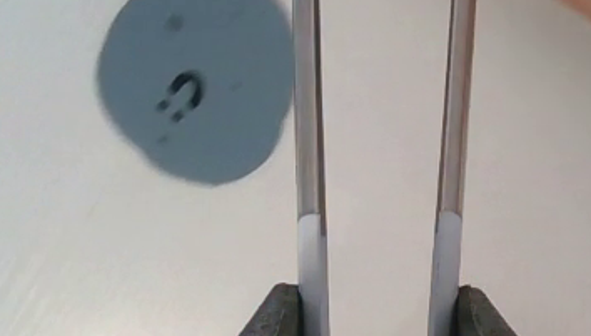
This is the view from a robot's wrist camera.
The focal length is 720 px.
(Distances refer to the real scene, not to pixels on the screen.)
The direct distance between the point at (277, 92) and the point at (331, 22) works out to 4 cm.
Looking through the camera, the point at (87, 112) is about 32 cm away.
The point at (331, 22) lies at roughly 30 cm from the camera.
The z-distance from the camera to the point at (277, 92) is 30 cm.
